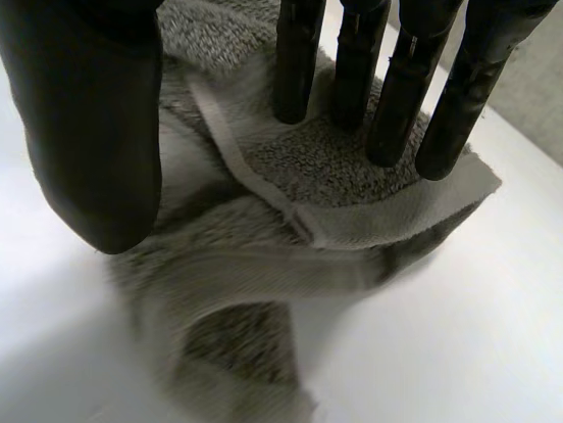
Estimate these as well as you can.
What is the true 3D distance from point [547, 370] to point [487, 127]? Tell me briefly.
Around 36.4 cm, point to point.
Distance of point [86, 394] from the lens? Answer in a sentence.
Its depth is about 11.6 cm.
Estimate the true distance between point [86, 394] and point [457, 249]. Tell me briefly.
Best guess: 22.3 cm.
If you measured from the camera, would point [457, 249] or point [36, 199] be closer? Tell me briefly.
Point [36, 199], I think.
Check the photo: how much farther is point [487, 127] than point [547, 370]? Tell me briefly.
Looks like 28.5 cm.
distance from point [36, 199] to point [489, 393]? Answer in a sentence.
My estimate is 21.2 cm.
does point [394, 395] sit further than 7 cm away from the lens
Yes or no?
Yes
